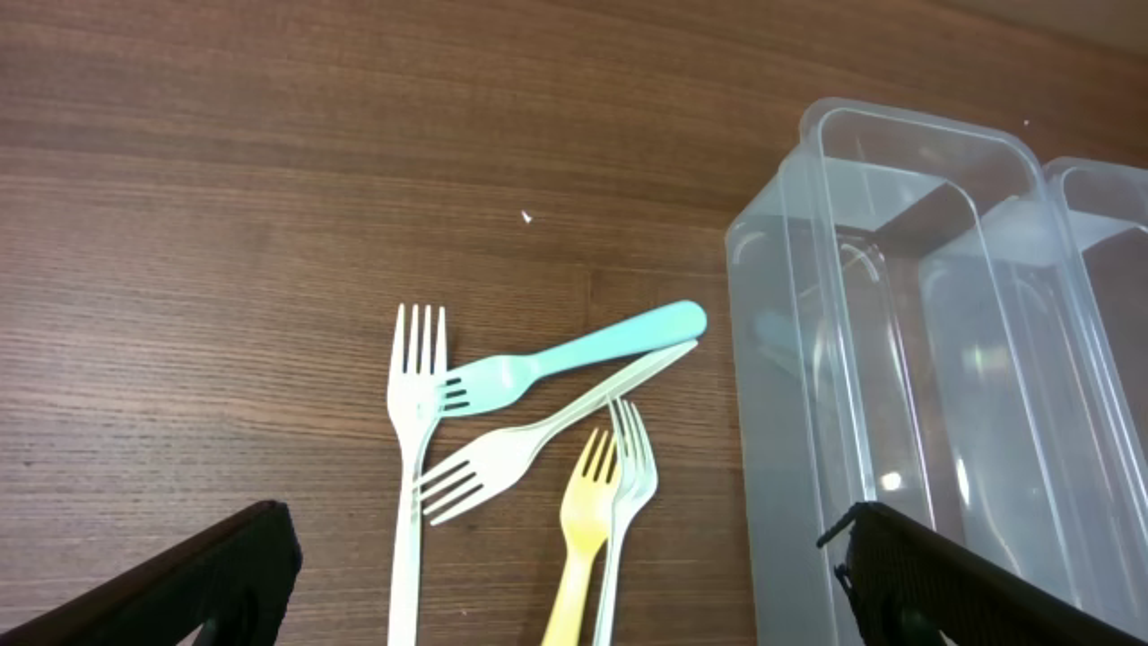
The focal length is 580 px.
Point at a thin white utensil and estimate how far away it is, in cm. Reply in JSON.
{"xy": [485, 467], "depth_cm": 27.0}
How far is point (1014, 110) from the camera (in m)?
0.448
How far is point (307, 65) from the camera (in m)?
0.322
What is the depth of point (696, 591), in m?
0.277
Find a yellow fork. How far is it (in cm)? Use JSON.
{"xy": [587, 501], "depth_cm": 27.4}
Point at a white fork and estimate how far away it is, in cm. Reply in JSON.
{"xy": [413, 397], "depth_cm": 27.1}
